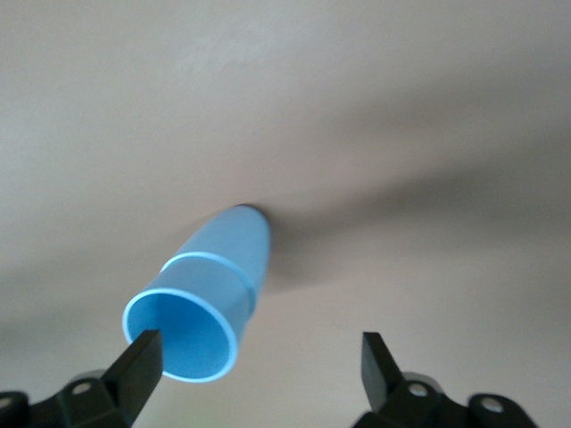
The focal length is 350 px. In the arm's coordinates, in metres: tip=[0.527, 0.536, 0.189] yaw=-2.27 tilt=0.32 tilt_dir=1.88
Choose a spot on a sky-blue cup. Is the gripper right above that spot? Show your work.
Sky-blue cup: at (202, 294)
Spot straight below the gripper: (307, 204)
Error right in the picture: about -0.043 m
Error up in the picture: about 0.002 m
Picture right, in the arm's axes = (cos(yaw), sin(yaw)) = (cos(-2.27), sin(-2.27)) = (-0.644, -0.765)
Picture up, in the arm's axes = (-sin(yaw), cos(yaw)) = (0.765, -0.644)
Move = error right * picture right + error up * picture up = -0.043 * (-0.644, -0.765) + 0.002 * (0.765, -0.644) = (0.029, 0.032) m
New position = tip + move = (0.527, 0.536) + (0.029, 0.032) = (0.556, 0.568) m
Distance to move = sqrt(0.029^2 + 0.032^2) = 0.043 m
Lined up (within 0.02 m)? 0.043 >= 0.02, so no
